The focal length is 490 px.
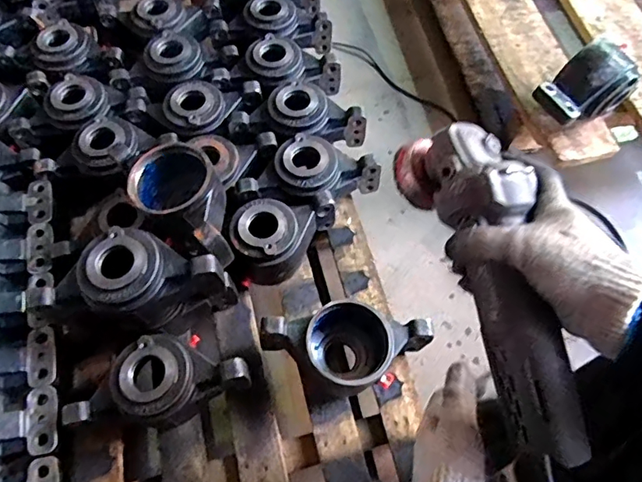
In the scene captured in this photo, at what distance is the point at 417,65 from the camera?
107.1 centimetres

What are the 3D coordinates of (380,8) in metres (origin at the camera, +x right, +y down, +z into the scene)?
(0.141, -0.552, 1.163)

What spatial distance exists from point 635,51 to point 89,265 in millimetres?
1005

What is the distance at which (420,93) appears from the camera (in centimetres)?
106.4

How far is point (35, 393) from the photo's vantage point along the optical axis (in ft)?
2.075

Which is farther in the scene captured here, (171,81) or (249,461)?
(171,81)

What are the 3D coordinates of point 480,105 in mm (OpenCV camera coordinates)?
(333, -283, 1025)

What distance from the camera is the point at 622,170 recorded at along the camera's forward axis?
947 mm

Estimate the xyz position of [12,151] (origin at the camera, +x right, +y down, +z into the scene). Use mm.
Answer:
(-496, -144, 787)

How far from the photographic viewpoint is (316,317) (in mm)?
652

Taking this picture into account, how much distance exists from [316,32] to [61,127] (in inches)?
18.86

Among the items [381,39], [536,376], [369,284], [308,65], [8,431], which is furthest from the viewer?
[381,39]

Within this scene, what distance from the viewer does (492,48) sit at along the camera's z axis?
94.1cm

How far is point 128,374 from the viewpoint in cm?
60.7

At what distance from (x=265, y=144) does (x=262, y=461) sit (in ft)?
1.546

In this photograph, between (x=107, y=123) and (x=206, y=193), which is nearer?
(x=206, y=193)

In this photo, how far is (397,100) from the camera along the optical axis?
1037 mm

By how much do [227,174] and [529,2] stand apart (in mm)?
702

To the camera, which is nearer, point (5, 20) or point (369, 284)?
point (369, 284)

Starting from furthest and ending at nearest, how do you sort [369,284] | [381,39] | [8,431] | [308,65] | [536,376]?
[381,39], [308,65], [369,284], [8,431], [536,376]

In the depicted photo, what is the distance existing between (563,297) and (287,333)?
1.223ft

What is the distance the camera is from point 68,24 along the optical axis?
2.848 ft

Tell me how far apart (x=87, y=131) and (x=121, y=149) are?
130 millimetres
